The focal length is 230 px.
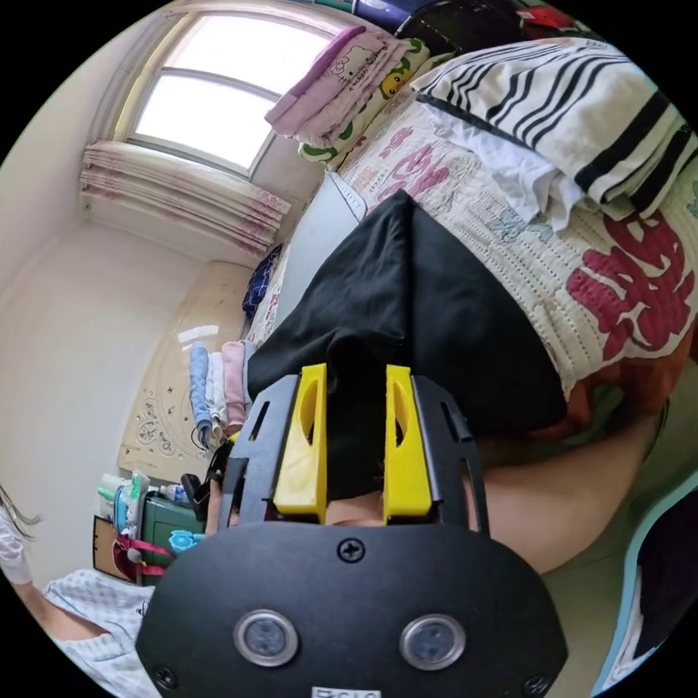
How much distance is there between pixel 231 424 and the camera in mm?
743

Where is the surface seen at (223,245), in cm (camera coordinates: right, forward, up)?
(-140.9, 229.6, 119.8)

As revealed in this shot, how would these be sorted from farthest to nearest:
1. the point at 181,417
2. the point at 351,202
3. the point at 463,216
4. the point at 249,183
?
the point at 249,183 → the point at 181,417 → the point at 351,202 → the point at 463,216

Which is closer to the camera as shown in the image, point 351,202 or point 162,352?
point 351,202

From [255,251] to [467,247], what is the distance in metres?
2.647

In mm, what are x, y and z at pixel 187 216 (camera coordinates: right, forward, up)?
(-1685, 1896, 1446)

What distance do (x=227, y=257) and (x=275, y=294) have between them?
167.0cm

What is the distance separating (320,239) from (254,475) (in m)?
0.864

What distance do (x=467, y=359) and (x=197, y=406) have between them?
0.832 m

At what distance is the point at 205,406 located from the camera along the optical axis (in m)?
0.704

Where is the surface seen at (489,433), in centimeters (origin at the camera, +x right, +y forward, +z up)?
(14.6, 20.2, -8.4)

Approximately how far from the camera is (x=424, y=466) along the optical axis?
0.066 m

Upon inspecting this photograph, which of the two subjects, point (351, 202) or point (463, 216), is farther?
point (351, 202)

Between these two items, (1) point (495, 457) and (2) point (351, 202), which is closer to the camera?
(1) point (495, 457)

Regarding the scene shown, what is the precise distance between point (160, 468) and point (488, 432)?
1.817 meters

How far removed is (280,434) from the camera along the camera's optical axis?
0.078 metres

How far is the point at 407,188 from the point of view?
0.425m

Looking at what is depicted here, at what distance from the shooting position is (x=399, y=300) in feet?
0.886

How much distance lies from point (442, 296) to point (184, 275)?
284.4cm

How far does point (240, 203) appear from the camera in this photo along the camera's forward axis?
6.239ft

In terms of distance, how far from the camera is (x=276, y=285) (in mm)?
1429

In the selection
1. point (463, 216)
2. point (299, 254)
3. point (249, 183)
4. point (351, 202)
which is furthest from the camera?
point (249, 183)

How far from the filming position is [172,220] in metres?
1.889
